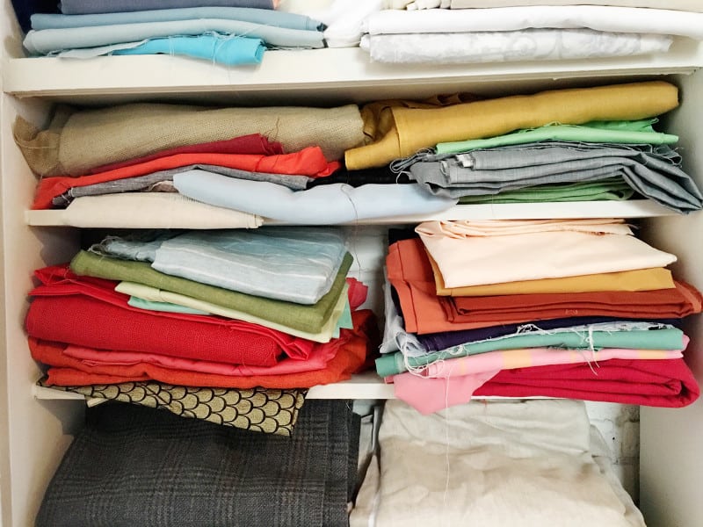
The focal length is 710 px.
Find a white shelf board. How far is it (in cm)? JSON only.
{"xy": [455, 212], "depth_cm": 80.3}
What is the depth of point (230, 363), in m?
0.809
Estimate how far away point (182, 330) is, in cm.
80.4
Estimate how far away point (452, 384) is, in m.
0.799
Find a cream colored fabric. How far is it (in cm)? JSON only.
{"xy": [177, 129], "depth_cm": 80.7}
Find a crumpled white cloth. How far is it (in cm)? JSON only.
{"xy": [508, 46], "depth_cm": 72.9}
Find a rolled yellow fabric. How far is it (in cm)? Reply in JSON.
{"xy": [505, 118], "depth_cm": 79.2}
